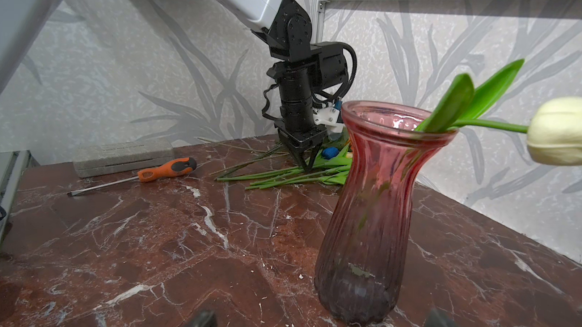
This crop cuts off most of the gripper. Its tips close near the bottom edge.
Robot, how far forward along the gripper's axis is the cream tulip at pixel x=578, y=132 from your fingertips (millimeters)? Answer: About 57 millimeters
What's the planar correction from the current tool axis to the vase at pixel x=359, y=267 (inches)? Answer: Right 1.7 inches and down 3.6 inches
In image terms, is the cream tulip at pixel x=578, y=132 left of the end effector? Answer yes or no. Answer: No
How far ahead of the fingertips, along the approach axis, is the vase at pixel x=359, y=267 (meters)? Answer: About 0.116 meters
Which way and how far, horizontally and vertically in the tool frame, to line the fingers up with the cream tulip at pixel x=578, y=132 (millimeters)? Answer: Right 133 millimeters and up 53 millimeters
